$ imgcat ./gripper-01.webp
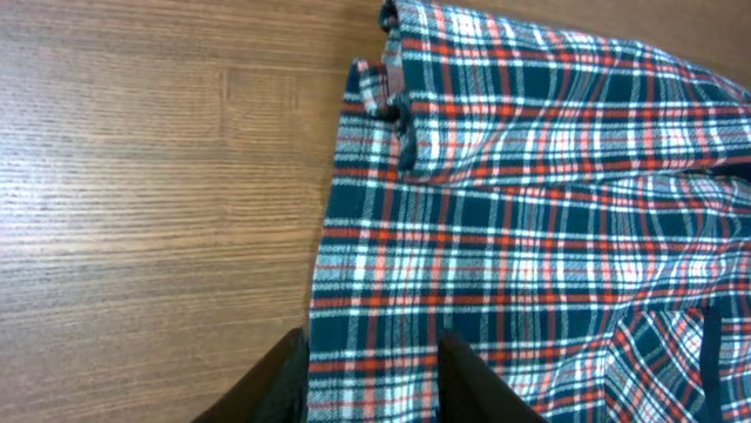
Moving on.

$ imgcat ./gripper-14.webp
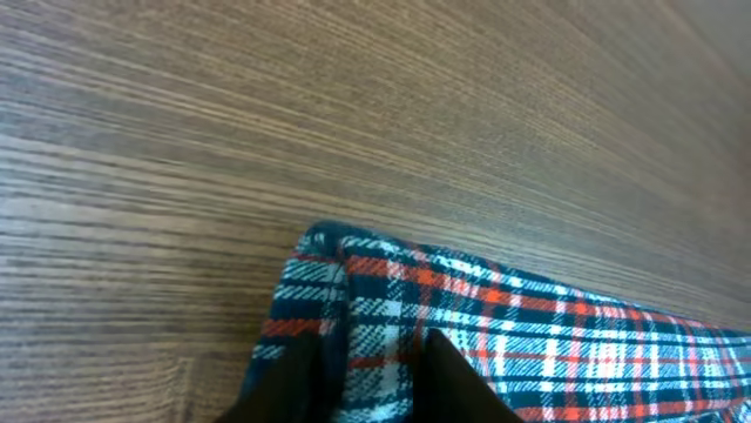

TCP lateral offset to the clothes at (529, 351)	Right: 5.9 cm.
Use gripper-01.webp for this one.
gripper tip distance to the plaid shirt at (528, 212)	19.5 cm.
